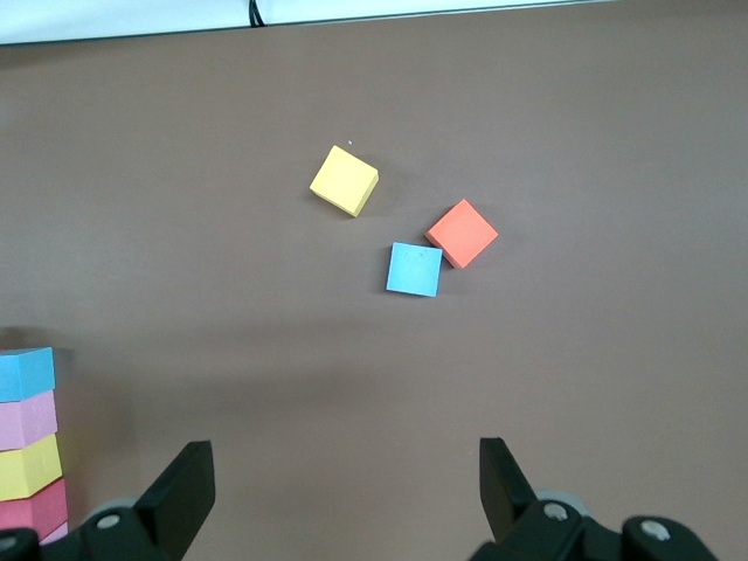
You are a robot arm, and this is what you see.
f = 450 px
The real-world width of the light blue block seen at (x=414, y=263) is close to 6.0 cm.
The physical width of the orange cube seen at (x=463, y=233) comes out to 6.2 cm.
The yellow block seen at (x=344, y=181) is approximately 6.5 cm in width.
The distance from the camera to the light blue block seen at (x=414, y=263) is 55.1 cm.
